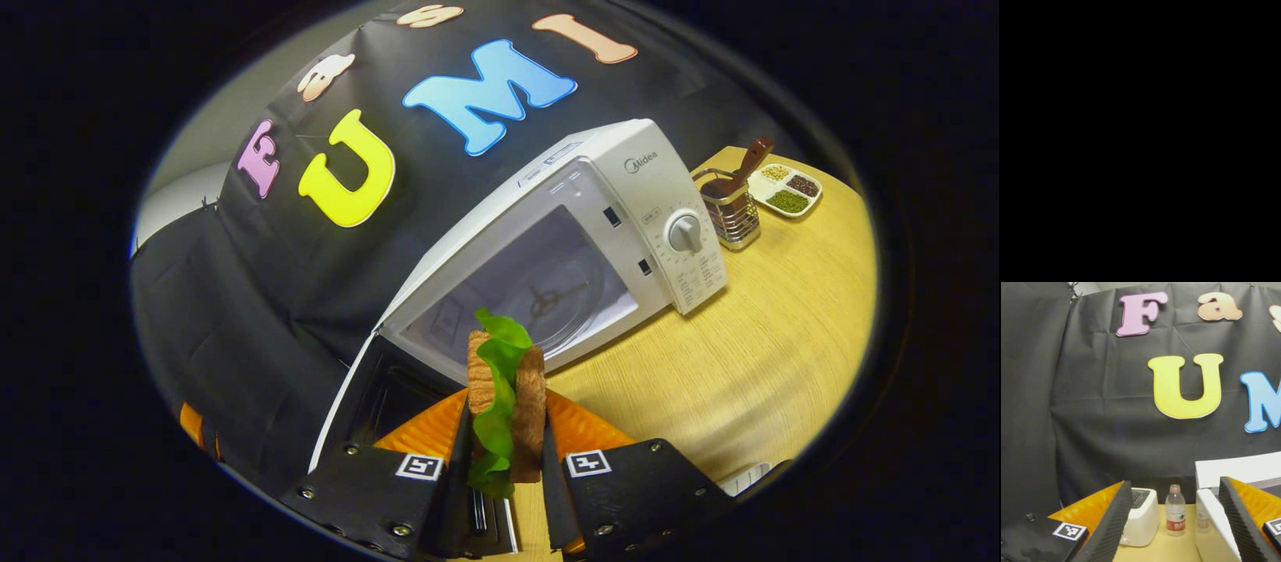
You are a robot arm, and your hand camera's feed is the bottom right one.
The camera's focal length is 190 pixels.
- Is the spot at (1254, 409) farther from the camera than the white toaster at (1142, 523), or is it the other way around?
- I'd go with the spot at (1254, 409).
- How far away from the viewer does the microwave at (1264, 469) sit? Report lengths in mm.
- The depth is 451 mm.
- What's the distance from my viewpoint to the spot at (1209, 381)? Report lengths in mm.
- About 770 mm from the camera.
